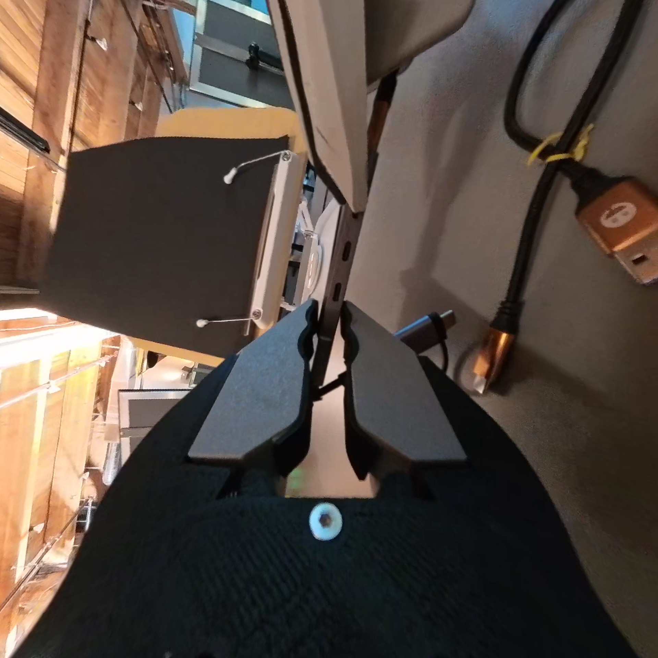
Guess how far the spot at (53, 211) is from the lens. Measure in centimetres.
~320.9 cm

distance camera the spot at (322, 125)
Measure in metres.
~0.095 m

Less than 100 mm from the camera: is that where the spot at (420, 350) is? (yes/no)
no

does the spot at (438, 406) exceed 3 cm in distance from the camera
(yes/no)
yes

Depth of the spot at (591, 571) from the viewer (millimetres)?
~77 mm

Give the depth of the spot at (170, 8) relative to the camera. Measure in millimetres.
~4469 mm

